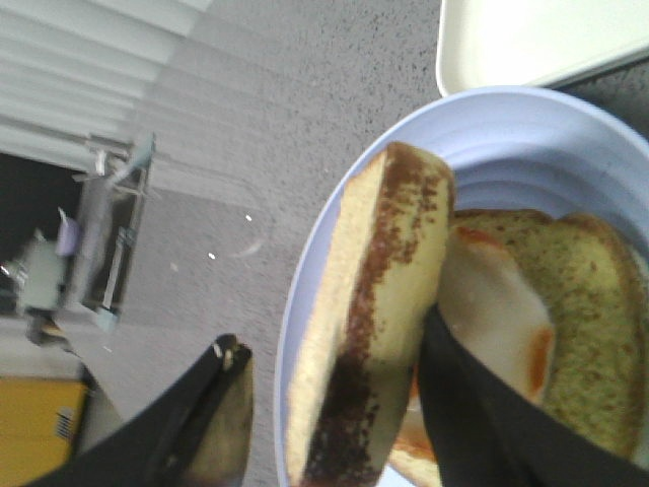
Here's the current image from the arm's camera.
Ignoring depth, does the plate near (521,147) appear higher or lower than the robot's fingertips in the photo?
higher
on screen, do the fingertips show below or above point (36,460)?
above
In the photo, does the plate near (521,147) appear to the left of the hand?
no
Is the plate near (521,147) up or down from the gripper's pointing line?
up
